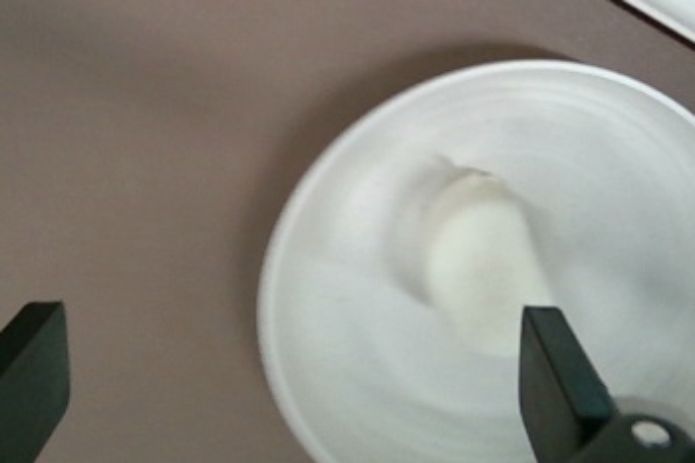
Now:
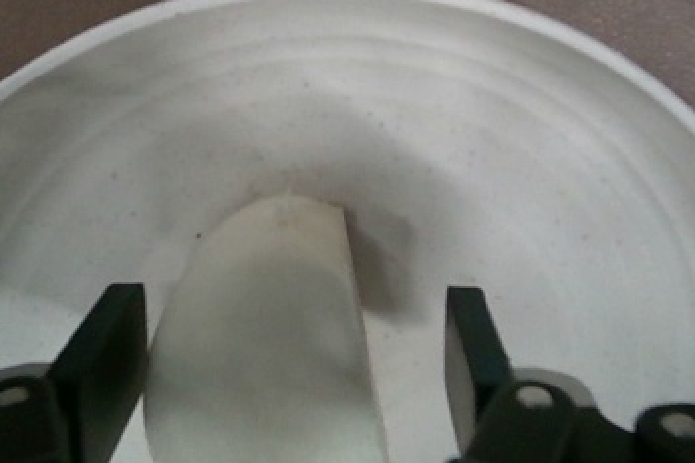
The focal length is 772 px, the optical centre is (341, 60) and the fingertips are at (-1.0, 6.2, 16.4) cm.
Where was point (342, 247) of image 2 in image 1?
[504, 198]
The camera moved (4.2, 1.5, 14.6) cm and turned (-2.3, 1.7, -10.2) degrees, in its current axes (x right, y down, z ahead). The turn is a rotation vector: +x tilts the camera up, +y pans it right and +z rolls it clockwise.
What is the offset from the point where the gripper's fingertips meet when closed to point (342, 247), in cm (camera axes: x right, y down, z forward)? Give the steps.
Match in image 1: (504, 198)
Lens distortion: small
Without the rotation = (504, 198) rotated by (2.3, -1.7, 10.2) degrees = (455, 190)
Shift in x = 455 - 342 = 113 px
Pixels from centre = 455 - 341 = 114 px
Depth = (focal length * move right - pixels from centre * move ahead) / shift = (772 * 4.2 - 114 * 14.6) / 113 = (3242.4 - 1664.4) / 113 = 1578 / 113 = 14.0 cm
Right of the camera = (x - centre x) * depth / focal length = (342 - 341) * 14.0 / 772 = 0.0 cm
Down from the camera = (y - centre y) * depth / focal length = (247 - 60) * 14.0 / 772 = 3.4 cm
From the fingertips = (right, down, depth) - fingertips = (0.0, 3.4, 14.0) - (-1.0, 6.2, 16.4) = (1.0, -2.8, -2.4) cm
Between the fingers? no
